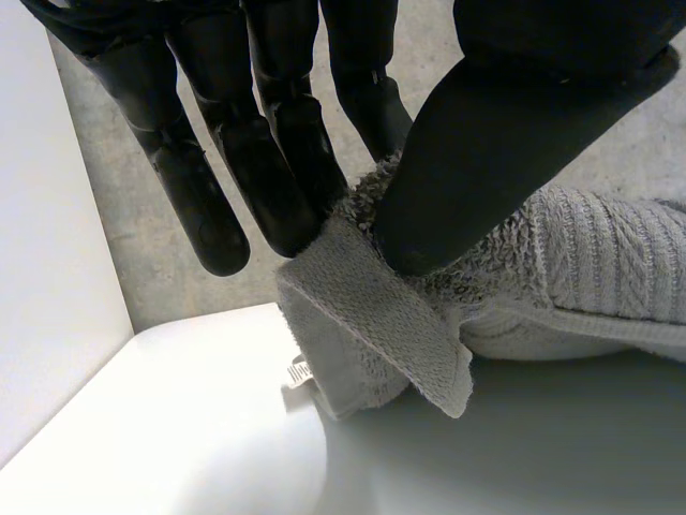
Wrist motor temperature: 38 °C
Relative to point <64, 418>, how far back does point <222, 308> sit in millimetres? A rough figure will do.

Point <222, 308> is farther by 246 millimeters.

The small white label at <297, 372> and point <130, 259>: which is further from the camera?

I think point <130, 259>.

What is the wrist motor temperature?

The wrist motor temperature is 38 °C.

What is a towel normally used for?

Drying things

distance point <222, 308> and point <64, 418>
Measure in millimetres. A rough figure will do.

My estimate is 269 millimeters.

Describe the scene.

A black robotic hand with jointed fingers is pinching a grey textured cloth. The cloth lies across a smooth white surface, with one corner folded over. A mottled grey surface shows in the background, and a white panel is on the left.

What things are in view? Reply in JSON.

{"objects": ["black robotic hand", "grey textured cloth", "small white label", "white surface", "white panel", "mottled grey surface"]}

